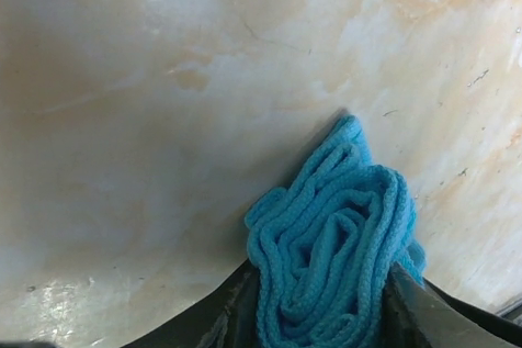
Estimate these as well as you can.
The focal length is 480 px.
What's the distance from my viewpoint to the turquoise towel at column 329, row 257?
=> I'd say 12.9 centimetres.
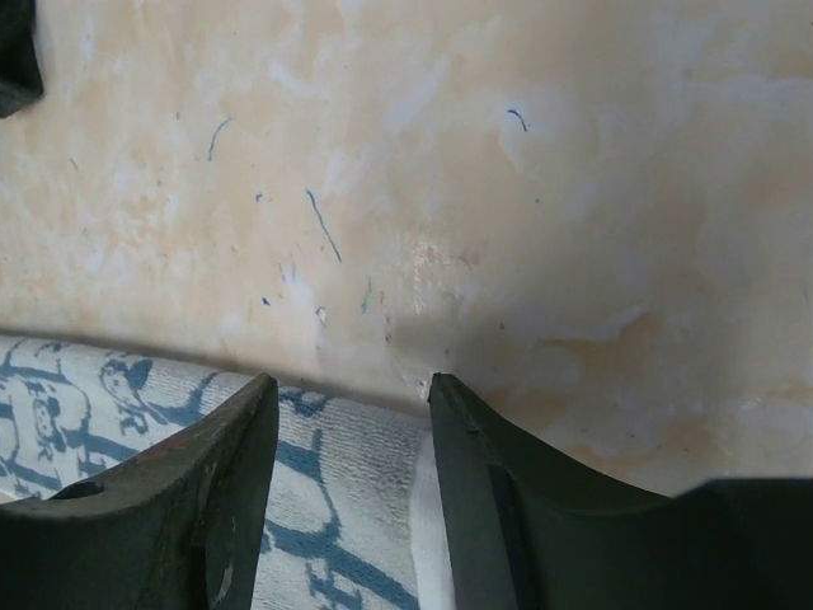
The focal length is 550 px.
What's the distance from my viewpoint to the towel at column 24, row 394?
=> I'd say 31.5 centimetres.
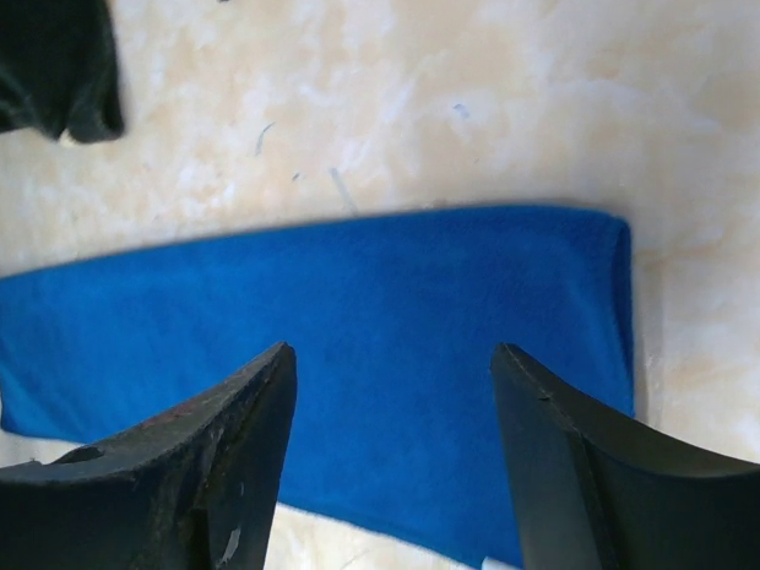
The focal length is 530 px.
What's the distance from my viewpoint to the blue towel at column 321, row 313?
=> I'd say 25.2 centimetres.
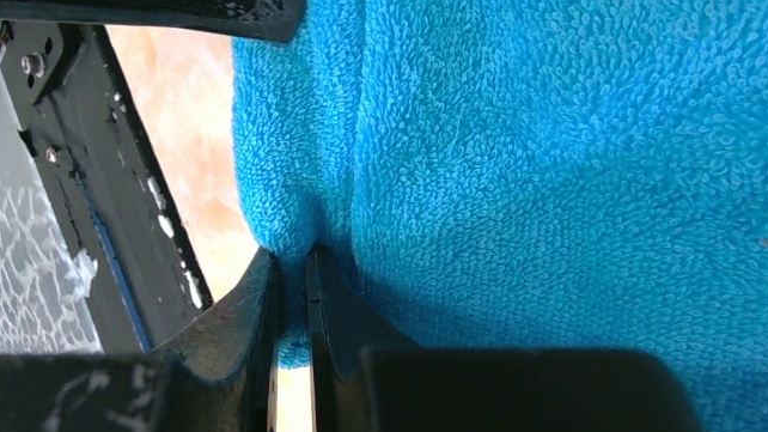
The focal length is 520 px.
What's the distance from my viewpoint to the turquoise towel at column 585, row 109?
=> I'd say 9.6 centimetres.
